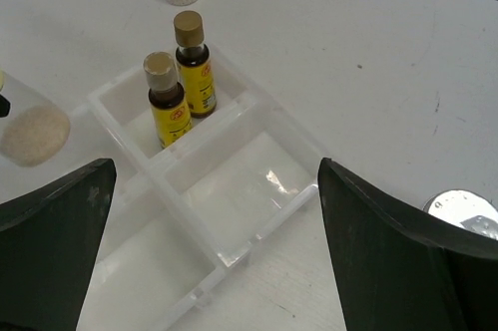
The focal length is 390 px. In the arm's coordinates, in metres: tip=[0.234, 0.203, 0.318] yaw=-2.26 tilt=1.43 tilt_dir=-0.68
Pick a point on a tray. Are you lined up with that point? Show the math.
Tray: pixel (188, 223)
Where the gripper would land if it went straight down: (240, 289)
Offset right in the picture ~ -0.044 m
Offset up in the picture ~ 0.044 m
Picture right, in the arm's axes = (cos(yaw), sin(yaw)) = (cos(-2.26), sin(-2.26)) = (-0.636, -0.772)
Picture up, in the arm's axes = (-sin(yaw), cos(yaw)) = (0.772, -0.636)
Move = offset right * picture right + offset up * picture up = -0.044 * (-0.636, -0.772) + 0.044 * (0.772, -0.636) = (0.062, 0.006) m
Target = tip + move = (0.234, 0.203) + (0.062, 0.006) = (0.296, 0.209) m
Length of the move = sqrt(0.062**2 + 0.006**2) = 0.062 m
Lined up (within 0.02 m)? 0.062 >= 0.02, so no
